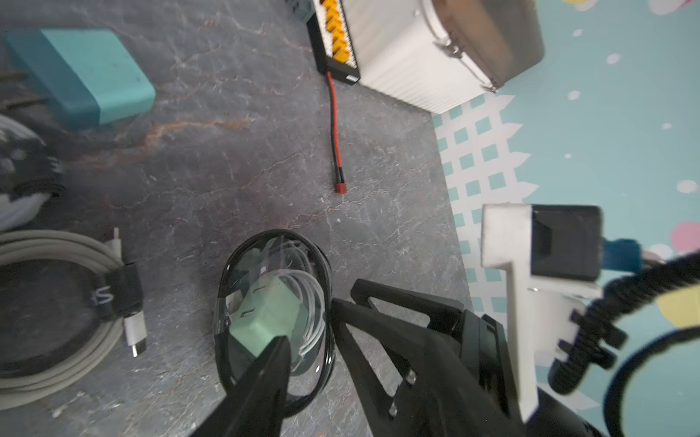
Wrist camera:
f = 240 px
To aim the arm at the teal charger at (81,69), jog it 15 cm left and 9 cm up.
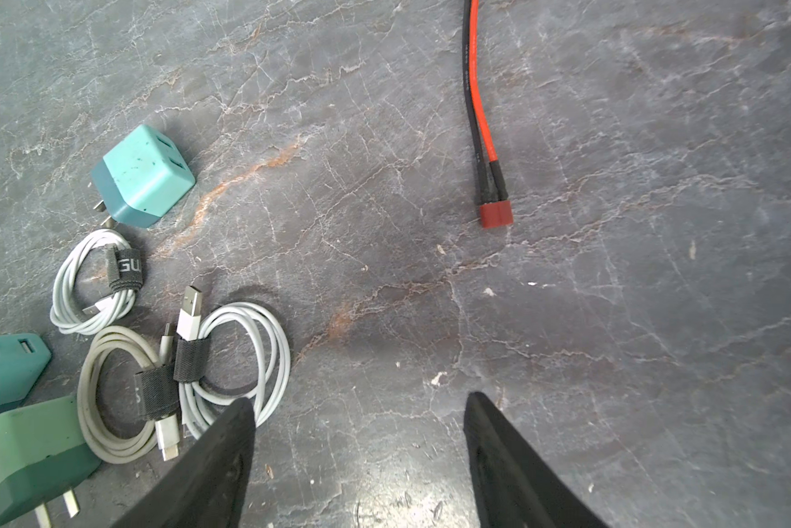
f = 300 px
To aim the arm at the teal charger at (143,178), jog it 12 cm left and 4 cm up.
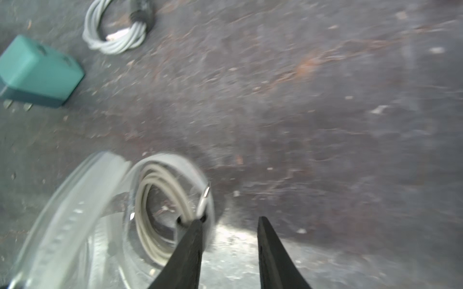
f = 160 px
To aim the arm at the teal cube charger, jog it 16 cm left and 7 cm up.
